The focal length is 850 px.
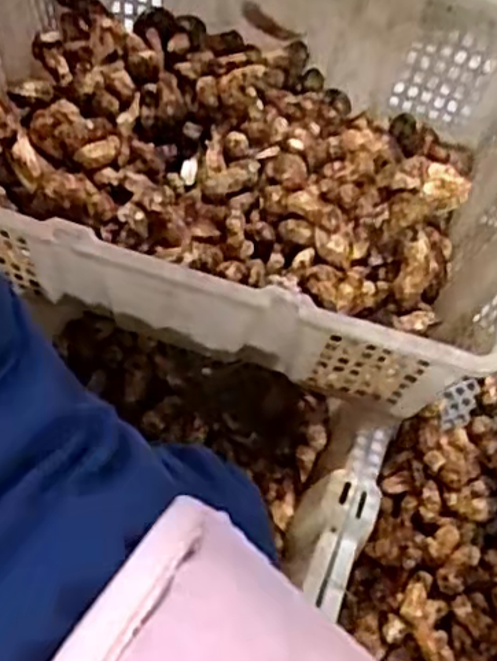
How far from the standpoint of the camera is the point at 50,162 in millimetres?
768

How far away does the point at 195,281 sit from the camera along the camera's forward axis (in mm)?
607

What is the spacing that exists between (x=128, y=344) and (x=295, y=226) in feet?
0.885

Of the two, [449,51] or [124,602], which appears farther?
[449,51]

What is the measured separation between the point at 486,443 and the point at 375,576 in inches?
7.75

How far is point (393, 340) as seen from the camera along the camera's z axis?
0.600 meters

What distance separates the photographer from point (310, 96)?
81.1cm

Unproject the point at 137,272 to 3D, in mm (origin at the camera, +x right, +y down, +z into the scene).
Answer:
(-80, -42, 614)

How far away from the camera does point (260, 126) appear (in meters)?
0.788

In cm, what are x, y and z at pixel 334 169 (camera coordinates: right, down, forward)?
(7.6, -14.4, 78.4)

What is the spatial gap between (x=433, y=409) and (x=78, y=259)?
44.4 centimetres

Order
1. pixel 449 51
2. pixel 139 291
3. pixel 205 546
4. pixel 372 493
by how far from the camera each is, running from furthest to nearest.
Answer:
pixel 449 51 > pixel 372 493 > pixel 139 291 > pixel 205 546

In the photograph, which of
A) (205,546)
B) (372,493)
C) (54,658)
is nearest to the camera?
(54,658)

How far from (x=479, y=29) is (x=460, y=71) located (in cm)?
4.7

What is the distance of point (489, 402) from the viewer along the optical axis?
914mm

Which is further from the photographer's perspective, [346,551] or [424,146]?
[424,146]

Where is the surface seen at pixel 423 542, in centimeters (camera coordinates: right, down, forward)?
(16.6, 20.3, 80.6)

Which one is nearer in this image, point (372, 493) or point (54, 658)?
point (54, 658)

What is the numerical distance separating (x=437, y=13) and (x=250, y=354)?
0.337 m

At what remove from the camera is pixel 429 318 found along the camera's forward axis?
728 millimetres

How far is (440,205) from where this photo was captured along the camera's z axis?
2.635 feet

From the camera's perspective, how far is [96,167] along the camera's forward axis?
0.757m

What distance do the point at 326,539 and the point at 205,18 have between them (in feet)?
1.682
